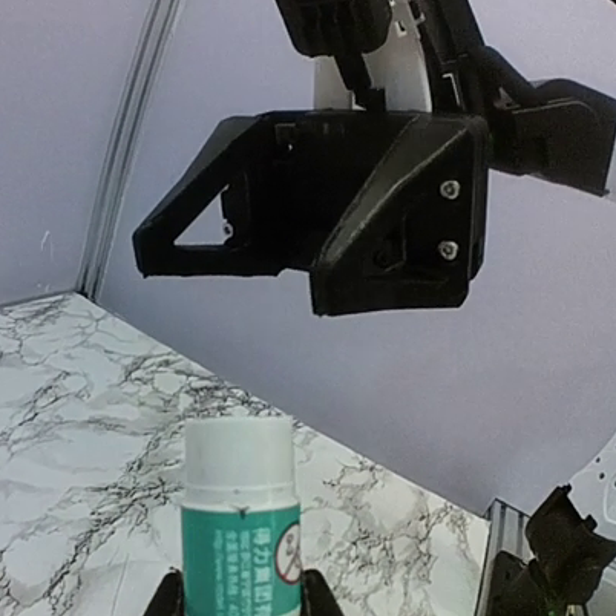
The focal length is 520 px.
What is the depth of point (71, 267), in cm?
82.6
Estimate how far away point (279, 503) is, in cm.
7.3
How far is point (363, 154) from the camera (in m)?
0.181
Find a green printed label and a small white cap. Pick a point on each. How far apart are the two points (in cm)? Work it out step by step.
Green printed label: pixel (241, 557), depth: about 7.0 cm
Small white cap: pixel (232, 452), depth: about 7.4 cm
Offset across the image: about 1.5 cm
Depth offset = 7.4 - 7.0 = 0.4 cm
Total distance = sqrt(offset across the image^2 + depth offset^2) = sqrt(1.5^2 + 0.4^2) = 1.6 cm
